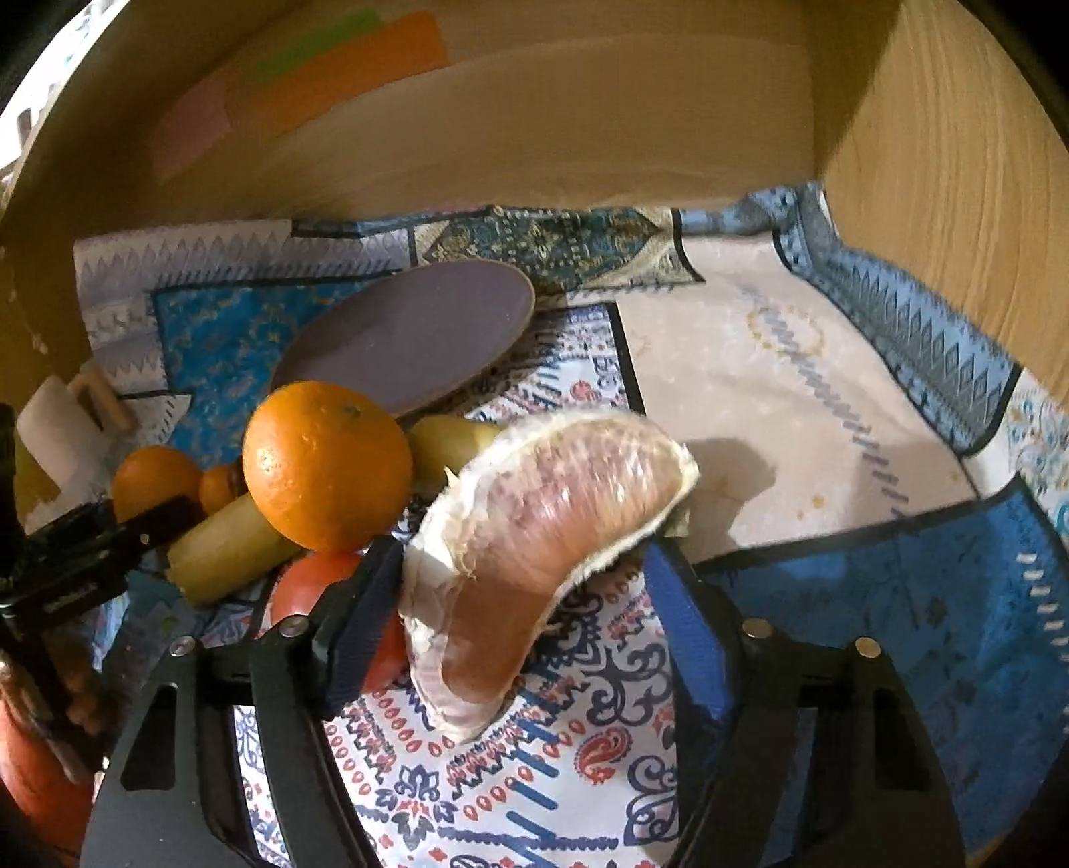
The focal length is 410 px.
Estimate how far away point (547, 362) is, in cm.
22.7
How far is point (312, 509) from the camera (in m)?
0.112
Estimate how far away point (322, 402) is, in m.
0.120
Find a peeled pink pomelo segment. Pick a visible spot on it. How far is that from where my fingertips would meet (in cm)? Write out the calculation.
Where the fingertips would meet: at (526, 556), depth ≈ 12.9 cm
Peeled pink pomelo segment: at (566, 489), depth ≈ 10.1 cm
Ahead = object depth - fingertip depth = 10.1 - 12.9 = -2.8 cm
Right of the fingertips ≈ 1.0 cm
Down from the fingertips ≈ -2.5 cm
Straight-line distance = √(ahead² + right² + down²) = √((-2.8)² + 1.0² + (-2.5)²) = 3.9 cm
